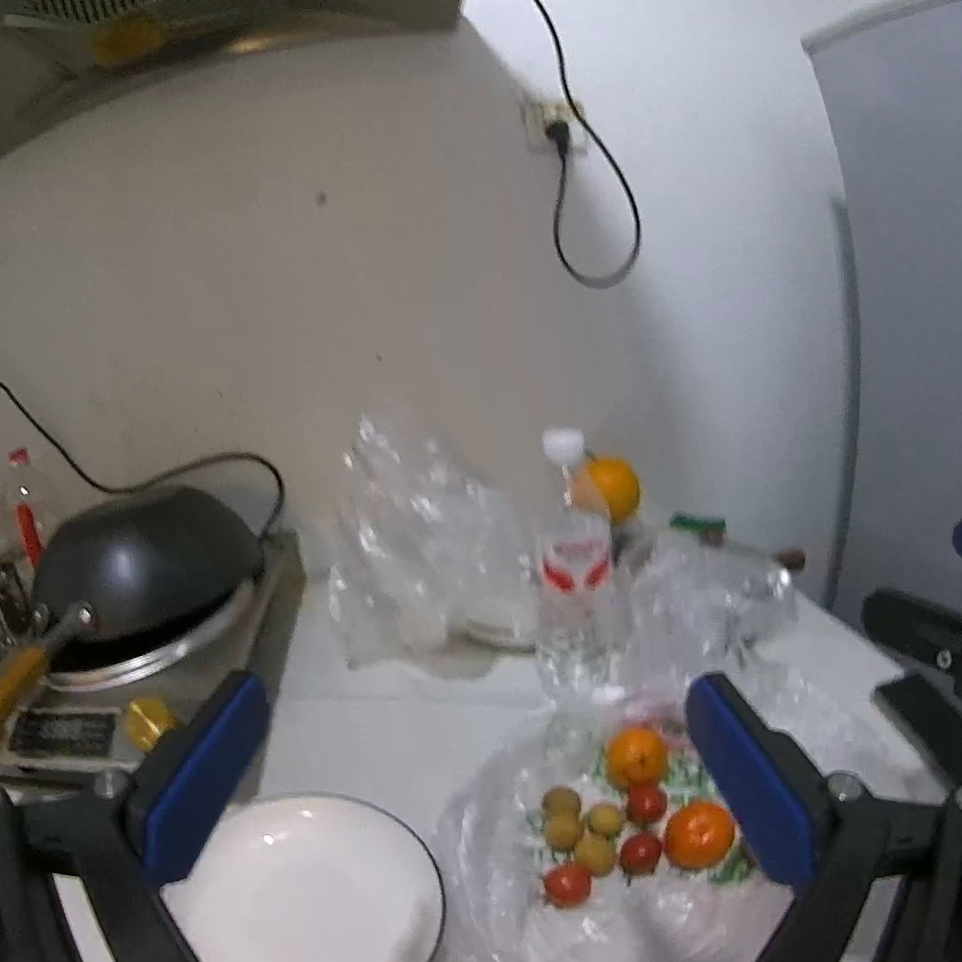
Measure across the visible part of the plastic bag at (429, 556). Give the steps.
Physical span: about 22.6 cm
Opposite edges: (422, 431), (435, 650)
Span in pixels = sqrt((435 - 422)^2 + (650 - 431)^2) = 219 px
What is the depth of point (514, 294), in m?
0.63
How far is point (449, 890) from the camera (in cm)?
23.3
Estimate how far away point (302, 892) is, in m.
0.24
